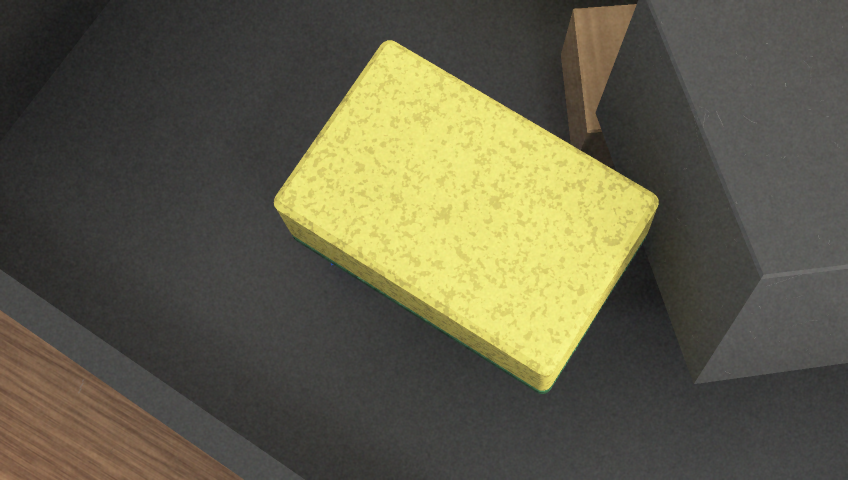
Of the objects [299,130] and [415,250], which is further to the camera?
[299,130]

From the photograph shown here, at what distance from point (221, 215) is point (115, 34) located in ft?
0.265

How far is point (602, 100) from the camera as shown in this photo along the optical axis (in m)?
0.437

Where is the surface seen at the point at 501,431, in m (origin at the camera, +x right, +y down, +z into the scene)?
(0.027, 0.066, 0.471)

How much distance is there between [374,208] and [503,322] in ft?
0.159

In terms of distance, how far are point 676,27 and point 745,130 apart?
39 millimetres

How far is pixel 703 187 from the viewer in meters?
0.372

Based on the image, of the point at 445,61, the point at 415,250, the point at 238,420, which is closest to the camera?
the point at 415,250

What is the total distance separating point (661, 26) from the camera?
389 millimetres

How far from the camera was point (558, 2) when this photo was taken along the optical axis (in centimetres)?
50.8

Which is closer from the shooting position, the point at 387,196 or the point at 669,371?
the point at 387,196

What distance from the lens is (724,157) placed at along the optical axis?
36.5cm

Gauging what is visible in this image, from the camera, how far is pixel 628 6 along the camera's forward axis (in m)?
0.460

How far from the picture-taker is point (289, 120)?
0.497 m

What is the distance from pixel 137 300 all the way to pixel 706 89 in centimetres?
21.7

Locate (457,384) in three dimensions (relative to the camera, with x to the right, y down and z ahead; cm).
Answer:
(1.2, 5.0, 47.5)

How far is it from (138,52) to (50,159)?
0.051 metres

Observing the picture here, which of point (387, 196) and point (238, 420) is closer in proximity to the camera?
point (387, 196)

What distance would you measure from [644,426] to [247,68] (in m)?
0.193

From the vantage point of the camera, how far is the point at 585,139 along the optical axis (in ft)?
1.501

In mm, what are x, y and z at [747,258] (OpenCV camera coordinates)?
(83, 5, 351)

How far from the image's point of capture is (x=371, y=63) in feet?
1.292

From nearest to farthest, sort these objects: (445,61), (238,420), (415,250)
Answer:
(415,250) → (238,420) → (445,61)
